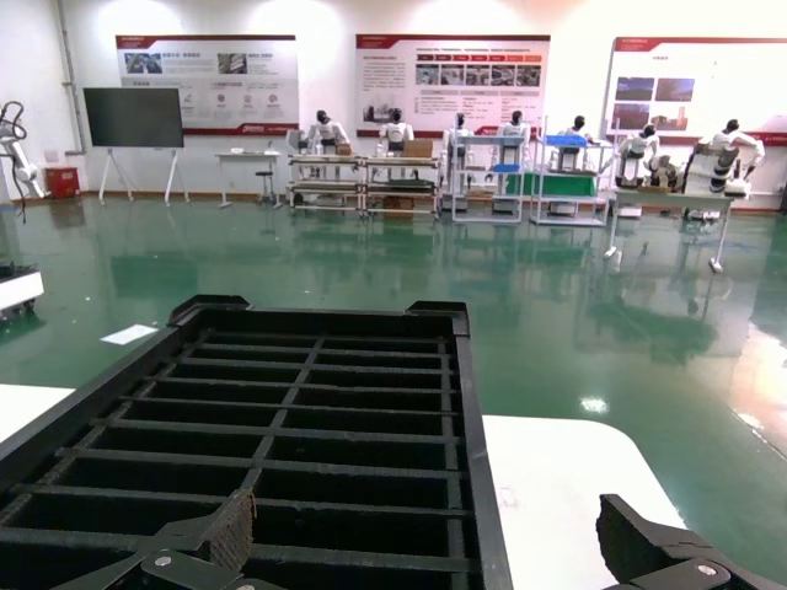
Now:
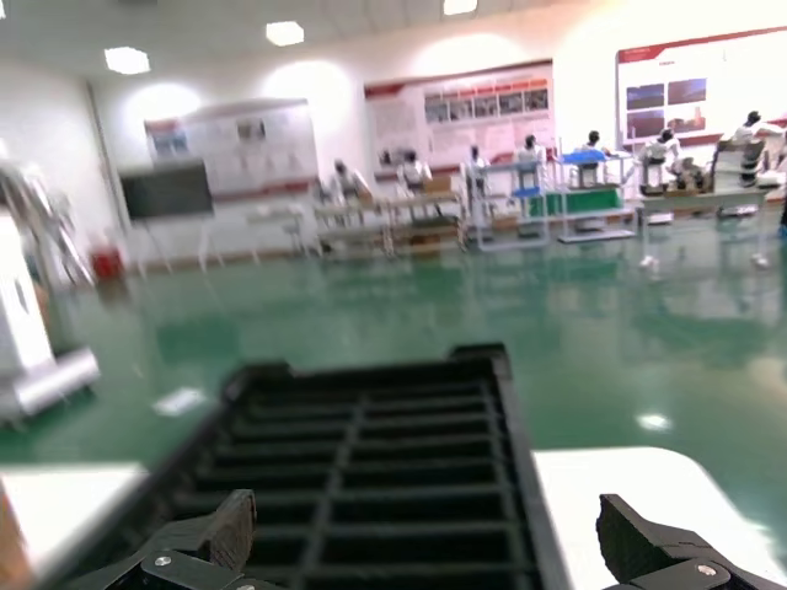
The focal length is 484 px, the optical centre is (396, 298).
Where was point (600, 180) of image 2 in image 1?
[579, 166]
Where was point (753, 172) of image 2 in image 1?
[723, 179]
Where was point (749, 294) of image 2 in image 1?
[700, 296]
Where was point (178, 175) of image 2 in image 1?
[149, 100]
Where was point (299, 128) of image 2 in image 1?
[283, 69]
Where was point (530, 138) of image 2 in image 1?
[517, 114]
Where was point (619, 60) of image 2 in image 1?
[615, 48]
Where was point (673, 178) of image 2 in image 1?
[648, 174]
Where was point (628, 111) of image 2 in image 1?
[616, 101]
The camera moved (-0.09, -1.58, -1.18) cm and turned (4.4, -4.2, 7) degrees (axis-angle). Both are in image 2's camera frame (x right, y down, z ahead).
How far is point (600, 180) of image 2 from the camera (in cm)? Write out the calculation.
Same point in image 1: (579, 166)
Lens distortion: small
With the camera's turn undone = (579, 166) rotated by (-4.4, 4.2, -7) degrees = (601, 178)
Disparity in y = 178 - 180 = -2 px, too small to triangulate
Depth by eye ≈ 662.7 cm
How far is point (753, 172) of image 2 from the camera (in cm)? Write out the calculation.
Same point in image 1: (723, 179)
Lens distortion: small
With the camera's turn undone = (723, 179) rotated by (-4.4, 4.2, -7) degrees = (755, 170)
Disparity in x = 755 - 753 = 2 px, too small to triangulate
Depth by eye ≈ 445.9 cm
